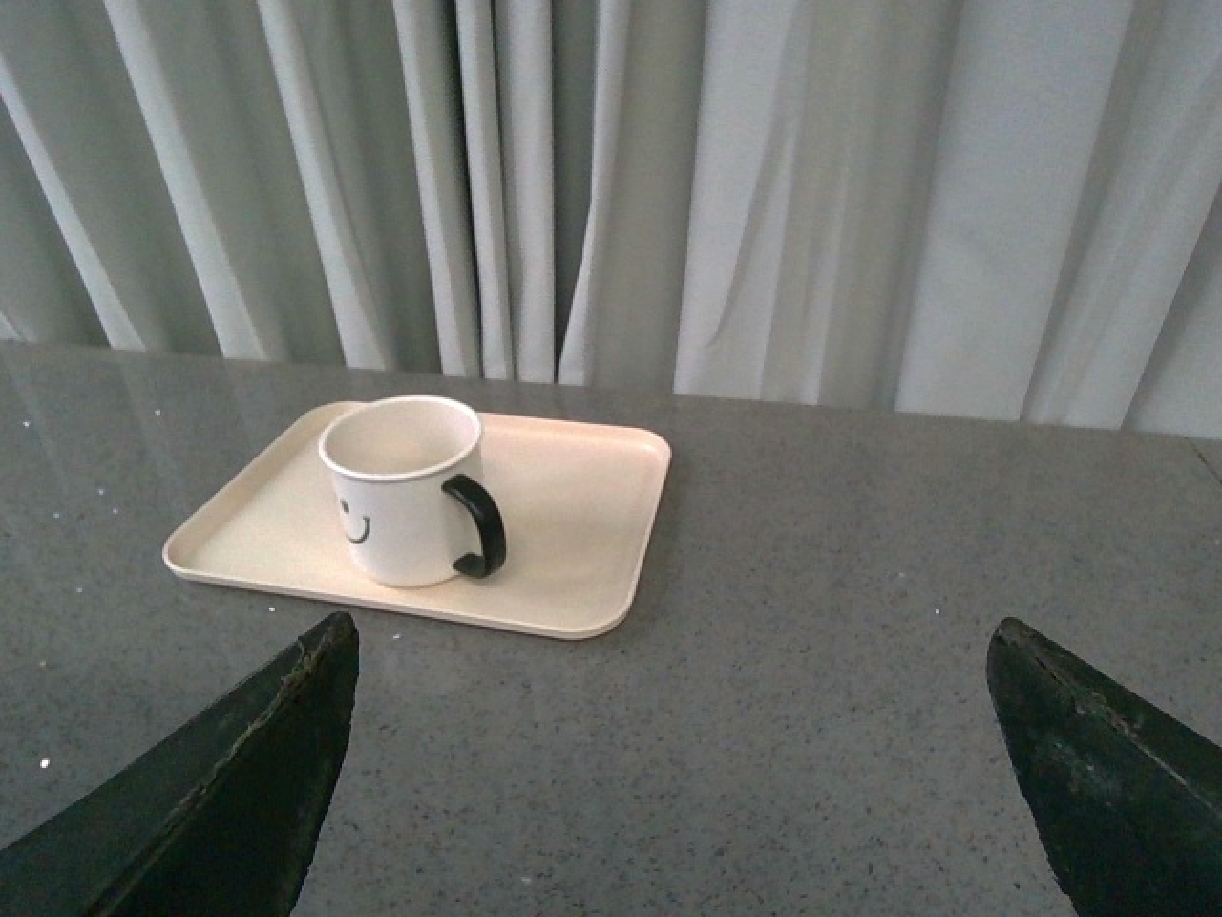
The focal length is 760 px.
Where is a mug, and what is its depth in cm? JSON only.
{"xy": [422, 524], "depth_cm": 43.2}
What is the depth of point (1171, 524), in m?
0.516
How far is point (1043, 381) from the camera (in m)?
0.606
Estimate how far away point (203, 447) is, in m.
0.618
